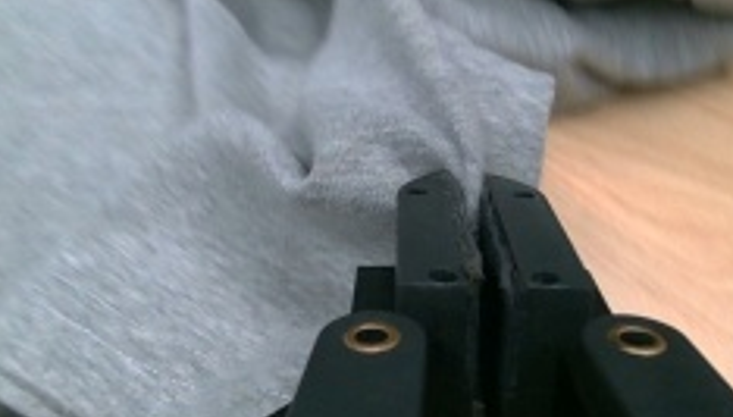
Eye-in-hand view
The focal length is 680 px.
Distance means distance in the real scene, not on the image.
[request] Between point (706,283) and point (61,29), how far is it? Round it. Reply in plain English.
[reply] Measured in 3D, the distance from point (61,29) to point (706,283) is 21 centimeters.
[request] Nearer to camera: point (339,101), or point (543,274)? Reply in plain English.
[reply] Of point (339,101) and point (543,274), the lower depth value goes to point (543,274).
[request] What is the depth value of point (706,283)? Round it. Reply in plain English.
[reply] Seen from the camera, point (706,283) lies at a depth of 17 centimeters.
